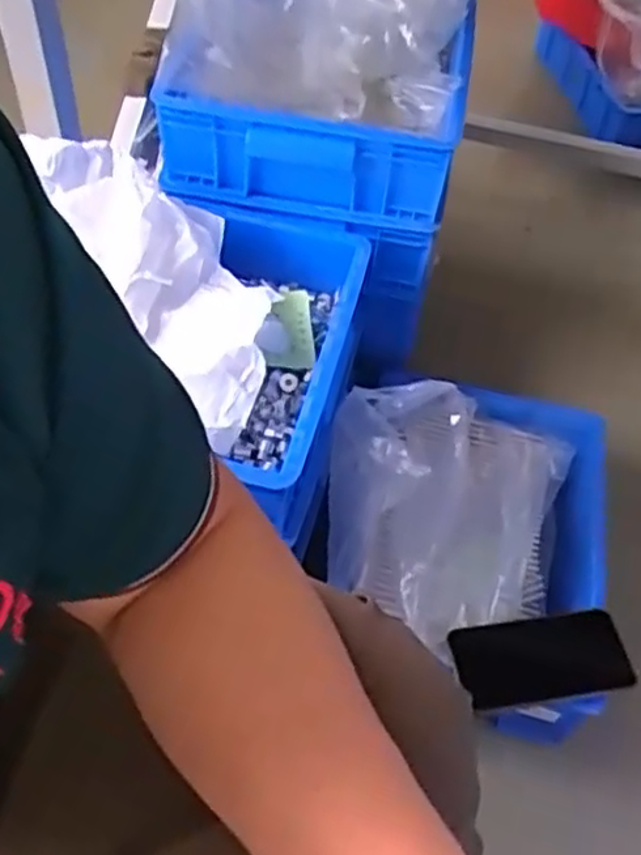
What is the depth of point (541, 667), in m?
0.743
